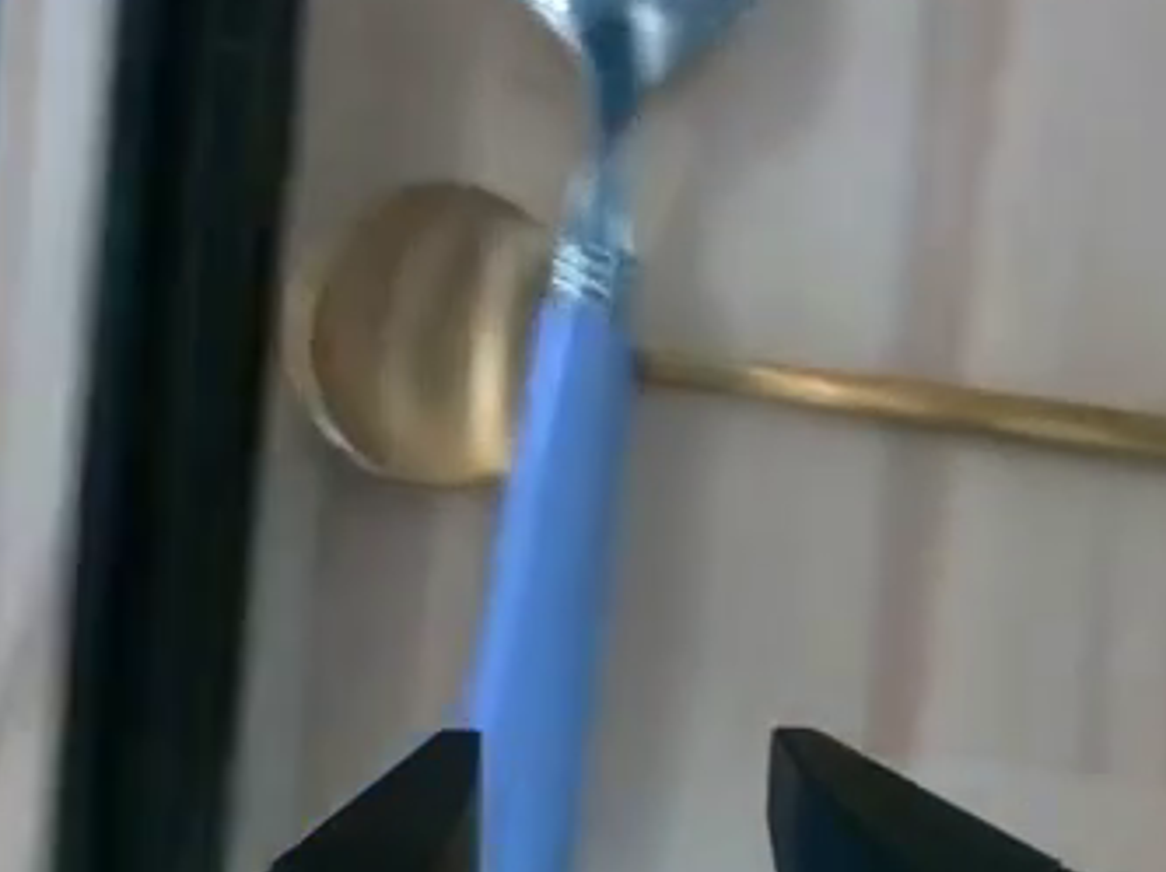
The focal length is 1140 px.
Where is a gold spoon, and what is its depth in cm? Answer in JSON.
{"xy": [411, 316], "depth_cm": 13.9}
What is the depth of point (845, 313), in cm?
14.9
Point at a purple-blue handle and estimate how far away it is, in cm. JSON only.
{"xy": [537, 635], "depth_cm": 14.3}
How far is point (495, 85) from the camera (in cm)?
14.8
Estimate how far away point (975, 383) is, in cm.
14.9
